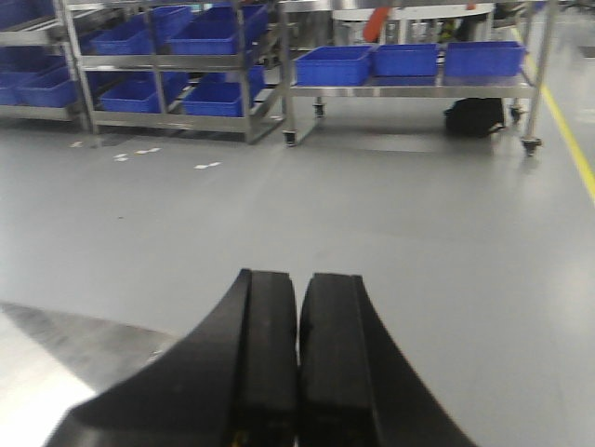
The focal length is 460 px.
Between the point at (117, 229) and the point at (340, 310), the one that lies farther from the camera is the point at (117, 229).
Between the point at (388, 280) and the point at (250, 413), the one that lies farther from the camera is the point at (388, 280).
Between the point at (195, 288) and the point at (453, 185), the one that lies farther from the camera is the point at (453, 185).
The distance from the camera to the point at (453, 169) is 2.44 meters.
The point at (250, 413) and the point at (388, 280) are 1.64 meters apart.
